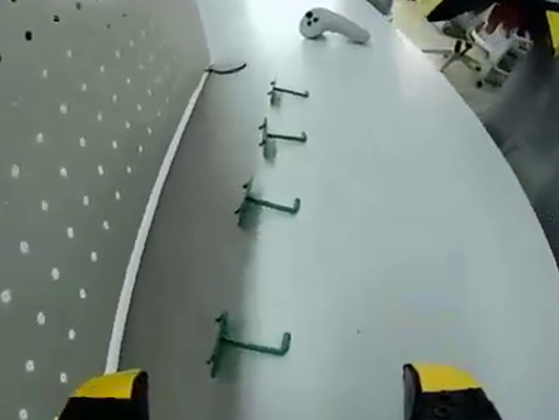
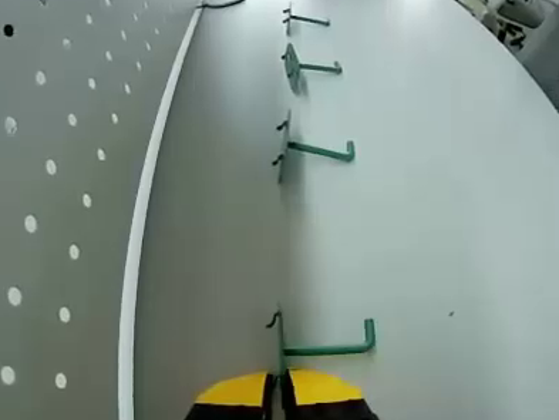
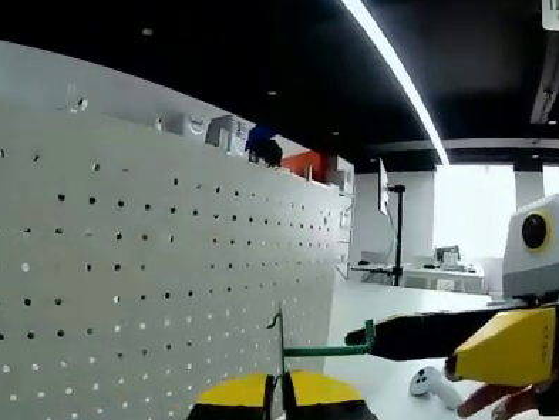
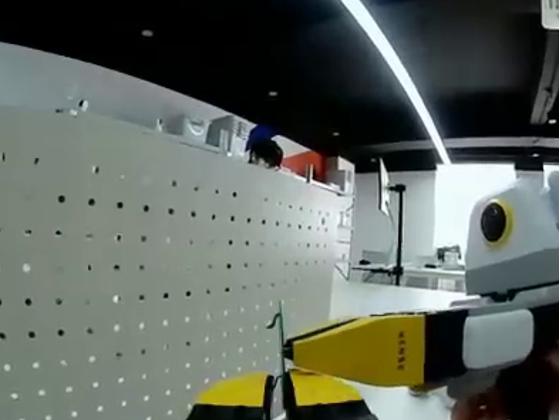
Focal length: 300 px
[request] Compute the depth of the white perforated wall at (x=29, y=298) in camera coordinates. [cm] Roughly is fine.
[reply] It's roughly 16 cm from the lens.
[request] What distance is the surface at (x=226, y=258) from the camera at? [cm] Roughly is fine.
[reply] Looks like 32 cm.
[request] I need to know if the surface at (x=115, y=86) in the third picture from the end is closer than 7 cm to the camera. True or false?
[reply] false
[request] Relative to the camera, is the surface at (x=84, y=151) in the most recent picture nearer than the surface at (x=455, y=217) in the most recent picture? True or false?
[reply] true
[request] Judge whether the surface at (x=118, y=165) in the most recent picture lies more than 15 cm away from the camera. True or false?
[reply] true
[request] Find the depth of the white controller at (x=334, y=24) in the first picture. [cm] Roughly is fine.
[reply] The camera is 45 cm from the white controller at (x=334, y=24) in the first picture.
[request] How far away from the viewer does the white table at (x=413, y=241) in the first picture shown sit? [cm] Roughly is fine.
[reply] It's roughly 21 cm from the lens.
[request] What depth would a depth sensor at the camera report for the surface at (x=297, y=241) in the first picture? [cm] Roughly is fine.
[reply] Somewhere near 22 cm.
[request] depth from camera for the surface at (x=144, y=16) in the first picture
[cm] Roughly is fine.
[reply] Looks like 21 cm.
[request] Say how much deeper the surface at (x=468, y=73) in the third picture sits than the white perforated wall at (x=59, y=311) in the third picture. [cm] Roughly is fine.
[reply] Roughly 248 cm.
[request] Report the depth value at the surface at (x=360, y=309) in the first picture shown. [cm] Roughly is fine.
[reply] The surface at (x=360, y=309) in the first picture shown sits about 18 cm away.
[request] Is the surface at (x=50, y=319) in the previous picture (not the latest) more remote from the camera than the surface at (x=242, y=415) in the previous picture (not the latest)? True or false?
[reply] true
